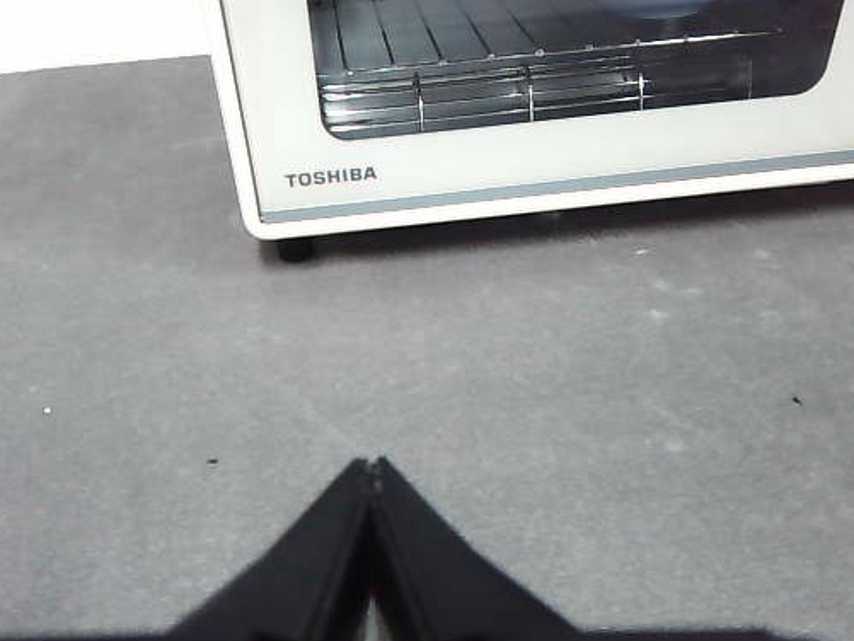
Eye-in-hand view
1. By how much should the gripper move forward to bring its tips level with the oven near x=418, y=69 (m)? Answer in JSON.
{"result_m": 0.228}
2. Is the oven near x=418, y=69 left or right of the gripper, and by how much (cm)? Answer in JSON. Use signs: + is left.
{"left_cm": -2.1}
